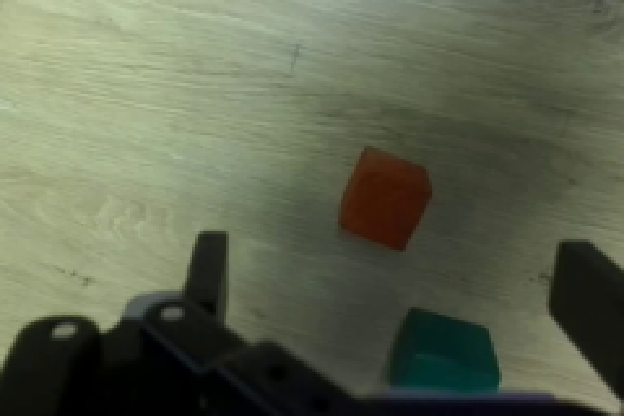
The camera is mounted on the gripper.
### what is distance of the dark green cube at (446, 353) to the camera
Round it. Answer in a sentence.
From where the picture was taken, the dark green cube at (446, 353) is about 0.36 meters away.

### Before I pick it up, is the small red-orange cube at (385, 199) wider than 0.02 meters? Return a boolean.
true

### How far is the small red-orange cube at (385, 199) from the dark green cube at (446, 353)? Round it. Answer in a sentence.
As the crow flies, the small red-orange cube at (385, 199) to the dark green cube at (446, 353) is 0.10 meters.

